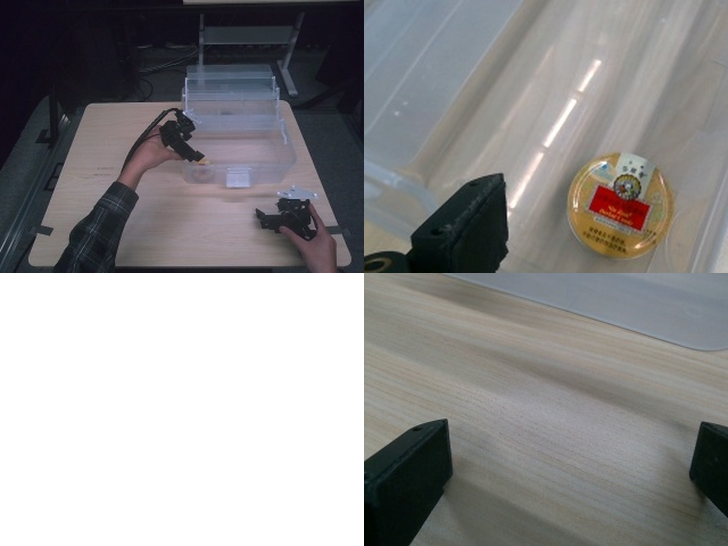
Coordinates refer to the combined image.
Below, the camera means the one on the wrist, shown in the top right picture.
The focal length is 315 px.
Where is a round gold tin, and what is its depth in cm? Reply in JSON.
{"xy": [618, 202], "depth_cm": 20.5}
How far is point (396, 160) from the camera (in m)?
0.24
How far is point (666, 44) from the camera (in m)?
0.28
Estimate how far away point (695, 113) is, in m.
0.26
